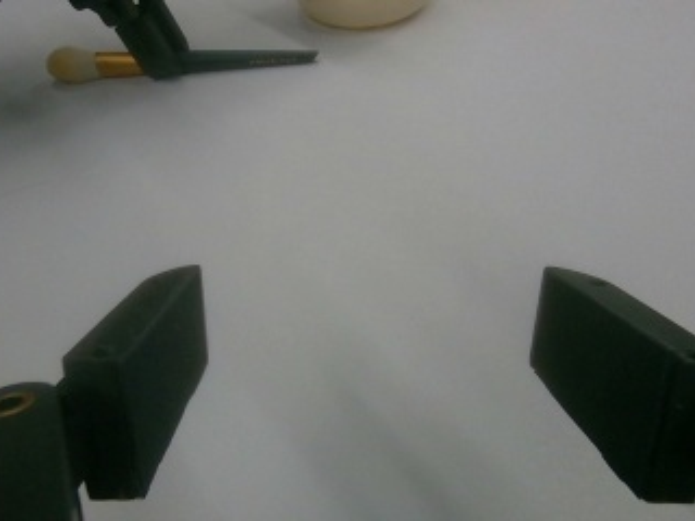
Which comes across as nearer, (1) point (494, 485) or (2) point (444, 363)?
(1) point (494, 485)

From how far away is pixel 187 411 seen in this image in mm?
166

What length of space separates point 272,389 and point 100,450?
0.106 metres

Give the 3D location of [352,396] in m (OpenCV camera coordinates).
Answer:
(0.002, 0.048, 0.168)

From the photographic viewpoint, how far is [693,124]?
0.254 m

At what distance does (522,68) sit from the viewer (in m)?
0.295

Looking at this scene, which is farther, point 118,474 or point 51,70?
point 51,70

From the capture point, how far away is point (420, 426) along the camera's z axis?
0.528 feet

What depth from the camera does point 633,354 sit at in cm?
7.6

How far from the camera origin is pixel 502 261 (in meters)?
0.203

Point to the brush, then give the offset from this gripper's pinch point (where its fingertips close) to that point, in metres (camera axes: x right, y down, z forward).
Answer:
[235,59], offset (-0.077, -0.138, 0.192)

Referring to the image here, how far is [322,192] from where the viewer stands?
23.4cm

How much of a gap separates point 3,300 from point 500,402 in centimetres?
20.9

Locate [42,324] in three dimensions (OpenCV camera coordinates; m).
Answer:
(-0.128, 0.027, 0.191)

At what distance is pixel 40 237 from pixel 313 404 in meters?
0.161

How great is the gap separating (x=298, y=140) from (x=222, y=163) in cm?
4.4

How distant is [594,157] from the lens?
0.791 ft

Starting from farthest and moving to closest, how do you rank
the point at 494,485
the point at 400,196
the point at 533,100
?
the point at 533,100, the point at 400,196, the point at 494,485
